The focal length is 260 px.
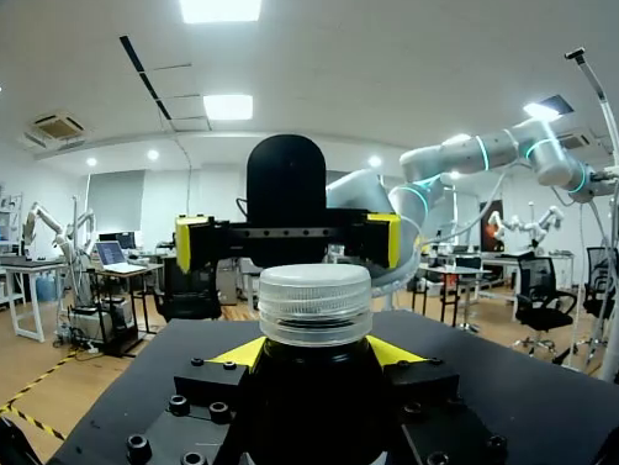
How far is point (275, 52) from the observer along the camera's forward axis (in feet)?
5.725

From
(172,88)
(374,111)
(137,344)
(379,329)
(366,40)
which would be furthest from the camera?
(374,111)

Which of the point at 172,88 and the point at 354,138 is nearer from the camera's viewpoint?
the point at 172,88

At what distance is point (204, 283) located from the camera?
215.2cm

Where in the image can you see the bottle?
[317, 426]

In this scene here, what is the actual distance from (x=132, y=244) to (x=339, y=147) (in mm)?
3896

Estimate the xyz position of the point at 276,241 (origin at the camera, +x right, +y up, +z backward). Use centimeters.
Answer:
(-2.4, -0.6, -19.5)

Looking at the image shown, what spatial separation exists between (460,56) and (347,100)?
4.341ft

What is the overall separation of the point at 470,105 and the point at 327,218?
10.211 feet

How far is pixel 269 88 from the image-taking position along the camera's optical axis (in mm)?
2283

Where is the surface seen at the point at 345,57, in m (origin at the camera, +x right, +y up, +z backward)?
(0.304, 1.463, -1.814)

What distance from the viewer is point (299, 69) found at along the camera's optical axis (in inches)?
78.90

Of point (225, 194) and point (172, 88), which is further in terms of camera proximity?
point (225, 194)

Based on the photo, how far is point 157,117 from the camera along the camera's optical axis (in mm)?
2577

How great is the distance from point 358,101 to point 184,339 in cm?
278.1

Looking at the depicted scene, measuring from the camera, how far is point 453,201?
4.770 metres

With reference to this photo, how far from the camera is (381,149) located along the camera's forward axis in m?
3.729

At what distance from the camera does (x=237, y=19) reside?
1.238 metres
